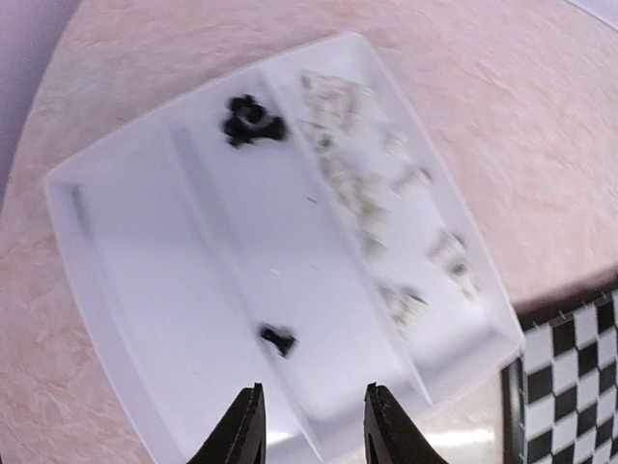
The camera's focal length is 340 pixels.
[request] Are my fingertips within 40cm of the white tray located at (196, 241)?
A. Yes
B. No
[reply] A.
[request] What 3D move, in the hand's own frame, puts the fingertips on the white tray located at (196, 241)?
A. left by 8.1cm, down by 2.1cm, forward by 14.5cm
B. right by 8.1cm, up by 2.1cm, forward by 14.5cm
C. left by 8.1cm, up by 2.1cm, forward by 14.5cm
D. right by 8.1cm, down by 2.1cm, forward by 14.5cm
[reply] A.
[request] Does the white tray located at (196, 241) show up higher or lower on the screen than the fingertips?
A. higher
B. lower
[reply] A.
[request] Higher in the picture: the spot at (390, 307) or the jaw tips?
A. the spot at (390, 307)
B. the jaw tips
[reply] A.
